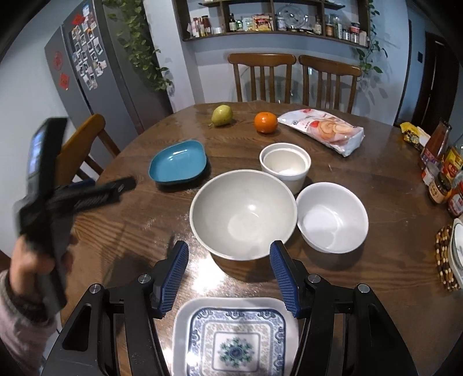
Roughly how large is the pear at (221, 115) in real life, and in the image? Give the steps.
Actual size: about 5.8 cm
Edge pixels: (211, 115), (233, 115)
Apparent size = 233 - 211 = 22 px
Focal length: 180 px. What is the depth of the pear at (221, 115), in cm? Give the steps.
Distance = focal length * actual size / apparent size = 180 * 5.8 / 22 = 47.5 cm
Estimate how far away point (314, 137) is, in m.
0.383
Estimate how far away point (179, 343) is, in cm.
15.9
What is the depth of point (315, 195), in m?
0.258
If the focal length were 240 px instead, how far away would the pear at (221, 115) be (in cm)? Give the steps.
Distance = focal length * actual size / apparent size = 240 * 5.8 / 22 = 63.3 cm
